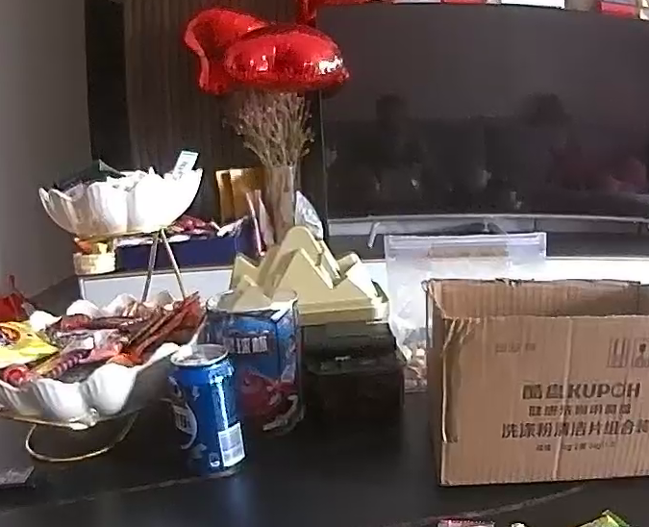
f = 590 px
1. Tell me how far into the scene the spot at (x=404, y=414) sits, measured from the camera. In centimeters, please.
The depth is 61.3 cm.
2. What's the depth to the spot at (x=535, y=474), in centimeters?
It's 45.3 cm away.
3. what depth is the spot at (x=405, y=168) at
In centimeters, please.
It's roughly 186.4 cm from the lens.
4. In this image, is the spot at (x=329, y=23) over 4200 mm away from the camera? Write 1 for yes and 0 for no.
0
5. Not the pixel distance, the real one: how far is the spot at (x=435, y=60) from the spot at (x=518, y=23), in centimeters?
Estimated: 29.7 cm.
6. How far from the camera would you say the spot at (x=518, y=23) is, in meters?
Roughly 1.705 m from the viewpoint.
